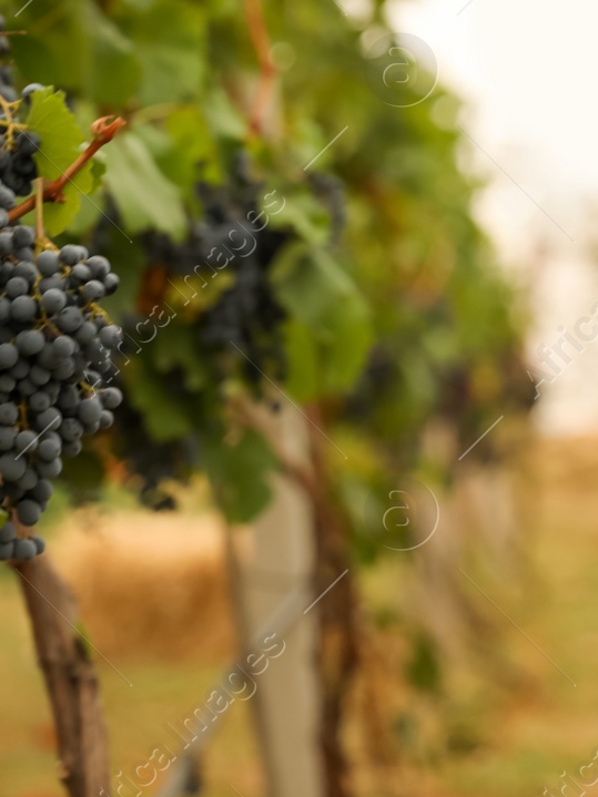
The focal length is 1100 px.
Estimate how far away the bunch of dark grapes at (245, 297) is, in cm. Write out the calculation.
Opposite edges: (244, 154), (245, 381)
Actual size ~ 30.3 cm
Size in the image = sqrt((245 - 244)**2 + (381 - 154)**2) = 227 px
Depth = focal length * actual size / size in the image = 1100 * 30.3 / 227 = 146.8 cm
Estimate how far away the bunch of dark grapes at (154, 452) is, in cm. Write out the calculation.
Opposite edges: (116, 421), (191, 476)
Actual size ~ 12.1 cm
Size in the image = sqrt((191 - 116)**2 + (476 - 421)**2) = 93 px
Depth = focal length * actual size / size in the image = 1100 * 12.1 / 93 = 143.1 cm
